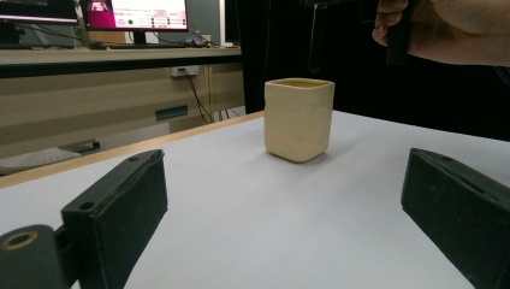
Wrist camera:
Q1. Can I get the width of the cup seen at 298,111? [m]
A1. 0.096 meters

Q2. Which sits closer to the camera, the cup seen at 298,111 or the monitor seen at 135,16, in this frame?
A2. the cup

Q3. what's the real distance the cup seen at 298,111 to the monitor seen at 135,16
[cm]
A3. 164.2 centimeters

